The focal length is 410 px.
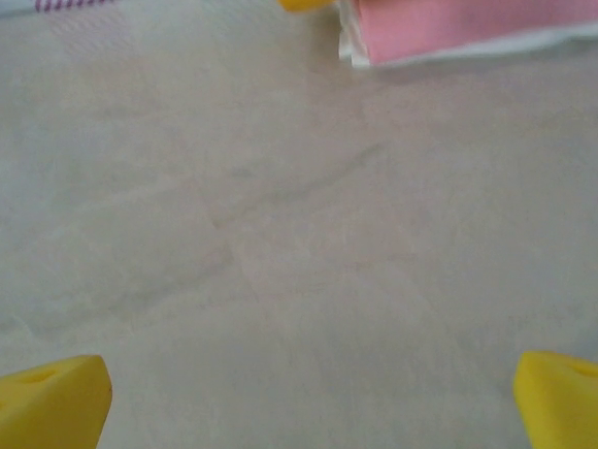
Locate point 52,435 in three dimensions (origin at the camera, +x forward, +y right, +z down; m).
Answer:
(0.078, -0.047, 0.040)

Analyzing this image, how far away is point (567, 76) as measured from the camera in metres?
0.22

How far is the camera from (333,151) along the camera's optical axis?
0.705ft

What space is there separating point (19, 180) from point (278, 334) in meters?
0.20

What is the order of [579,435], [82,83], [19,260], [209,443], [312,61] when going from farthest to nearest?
1. [82,83]
2. [312,61]
3. [19,260]
4. [209,443]
5. [579,435]

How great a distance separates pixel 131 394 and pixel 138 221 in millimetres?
87

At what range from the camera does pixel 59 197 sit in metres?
0.23

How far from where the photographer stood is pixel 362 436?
132 mm

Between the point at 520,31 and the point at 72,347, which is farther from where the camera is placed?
the point at 520,31

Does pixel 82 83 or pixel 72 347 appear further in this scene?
pixel 82 83

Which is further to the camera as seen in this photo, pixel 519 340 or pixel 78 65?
pixel 78 65

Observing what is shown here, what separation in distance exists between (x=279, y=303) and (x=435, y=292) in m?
0.06

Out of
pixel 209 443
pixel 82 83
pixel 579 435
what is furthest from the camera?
pixel 82 83

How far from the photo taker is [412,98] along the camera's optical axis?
231mm

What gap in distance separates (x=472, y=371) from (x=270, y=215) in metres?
0.11

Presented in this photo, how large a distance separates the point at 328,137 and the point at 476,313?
11.9 centimetres

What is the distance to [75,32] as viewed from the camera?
14.17 inches

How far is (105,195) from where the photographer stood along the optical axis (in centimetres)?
22.3

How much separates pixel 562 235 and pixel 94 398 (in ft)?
0.57

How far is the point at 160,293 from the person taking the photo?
0.584 ft

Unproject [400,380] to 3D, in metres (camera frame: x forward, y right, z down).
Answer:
(0.140, 0.035, 0.054)

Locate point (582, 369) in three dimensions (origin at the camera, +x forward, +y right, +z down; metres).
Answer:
(0.079, 0.056, 0.029)

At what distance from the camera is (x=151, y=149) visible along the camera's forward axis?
0.24m
